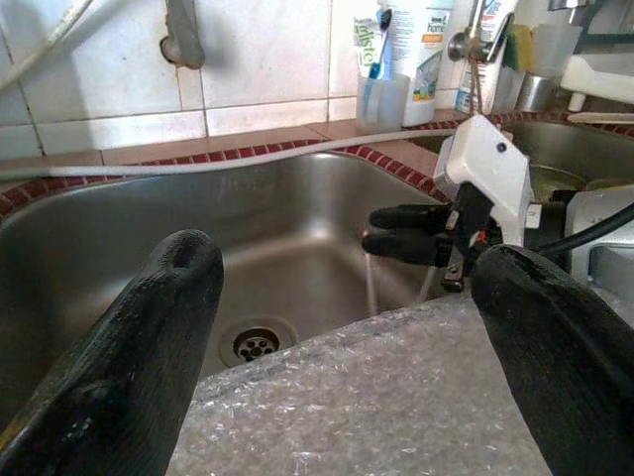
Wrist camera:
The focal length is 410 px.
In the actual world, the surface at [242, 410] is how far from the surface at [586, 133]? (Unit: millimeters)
799

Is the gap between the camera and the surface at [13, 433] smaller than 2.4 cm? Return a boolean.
False

